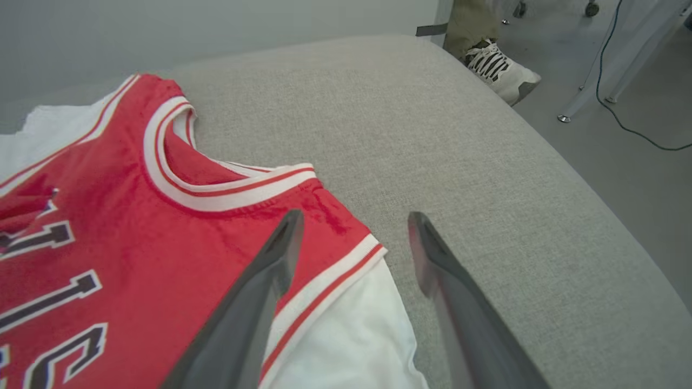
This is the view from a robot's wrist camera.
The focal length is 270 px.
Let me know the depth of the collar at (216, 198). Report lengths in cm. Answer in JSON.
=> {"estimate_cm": 18.3}
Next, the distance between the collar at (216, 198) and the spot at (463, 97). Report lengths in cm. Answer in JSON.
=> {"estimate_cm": 26.3}
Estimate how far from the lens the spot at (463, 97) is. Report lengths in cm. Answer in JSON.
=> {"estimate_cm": 28.6}
